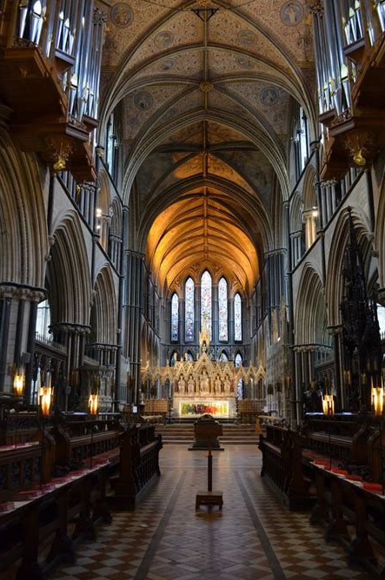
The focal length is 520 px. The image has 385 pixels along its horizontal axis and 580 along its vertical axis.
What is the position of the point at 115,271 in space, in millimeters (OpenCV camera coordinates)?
(-3638, -877, 24603)

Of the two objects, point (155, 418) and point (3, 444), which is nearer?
point (3, 444)

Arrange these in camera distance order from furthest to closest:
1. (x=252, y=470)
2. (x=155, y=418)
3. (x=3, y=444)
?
(x=155, y=418)
(x=252, y=470)
(x=3, y=444)

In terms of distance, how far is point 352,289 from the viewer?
41.5 ft

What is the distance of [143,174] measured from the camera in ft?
102

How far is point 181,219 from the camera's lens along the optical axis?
39296 mm

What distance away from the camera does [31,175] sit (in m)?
12.9

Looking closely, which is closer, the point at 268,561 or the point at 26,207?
the point at 268,561

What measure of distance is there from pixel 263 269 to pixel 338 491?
3163 centimetres

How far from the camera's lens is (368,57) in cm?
956

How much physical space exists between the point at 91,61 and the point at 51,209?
4.48m

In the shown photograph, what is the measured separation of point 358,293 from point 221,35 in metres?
13.2

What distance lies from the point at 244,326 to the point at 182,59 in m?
30.7

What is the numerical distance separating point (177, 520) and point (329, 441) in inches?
90.6

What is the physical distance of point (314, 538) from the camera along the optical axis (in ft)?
19.1

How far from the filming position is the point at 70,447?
20.9 feet

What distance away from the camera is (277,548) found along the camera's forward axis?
5405 mm

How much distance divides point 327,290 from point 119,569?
14.9 metres

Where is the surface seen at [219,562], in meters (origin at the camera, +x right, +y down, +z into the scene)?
(0.26, 2.59, 4.93)

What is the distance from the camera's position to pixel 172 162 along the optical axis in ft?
101

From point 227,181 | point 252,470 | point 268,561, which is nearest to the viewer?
point 268,561

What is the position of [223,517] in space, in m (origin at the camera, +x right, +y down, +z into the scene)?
(0.42, 3.08, 7.00)

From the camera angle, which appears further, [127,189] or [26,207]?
[127,189]
